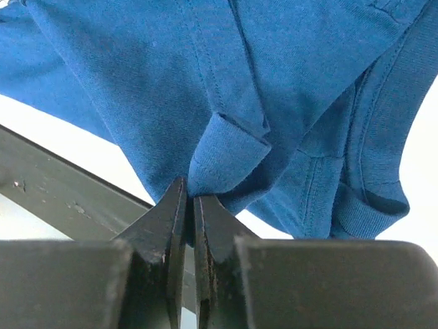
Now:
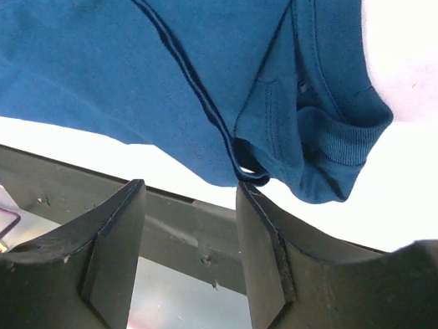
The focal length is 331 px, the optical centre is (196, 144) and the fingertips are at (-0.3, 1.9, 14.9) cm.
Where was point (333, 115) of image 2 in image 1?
[357, 194]
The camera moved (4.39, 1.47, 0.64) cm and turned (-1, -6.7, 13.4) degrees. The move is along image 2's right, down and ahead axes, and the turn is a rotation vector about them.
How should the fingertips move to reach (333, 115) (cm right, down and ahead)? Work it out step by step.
Same point in image 1: (357, 194)
Lens distortion: small
Without the rotation = (357, 194) rotated by (1, 6.7, -13.4) degrees = (415, 145)
Shift in x = 415 - 333 = 82 px
Pixels from centre = 415 - 196 = 219 px
Depth = (focal length * move right - pixels from centre * move ahead) / shift = (331 * 4.39 - 219 * 0.64) / 82 = (1453.09 - 140.16) / 82 = 1312.93 / 82 = 16.0 cm
Right of the camera = (x - centre x) * depth / focal length = (333 - 196) * 16.0 / 331 = 6.6 cm
Down from the camera = (y - centre y) * depth / focal length = (115 - 144) * 16.0 / 331 = -1.4 cm
Offset = (right, down, depth) - fingertips = (6.6, -1.4, 16.0) - (-0.3, 1.9, 14.9) = (6.9, -3.3, 1.1) cm
If I closed now, would that point be between the fingertips? no
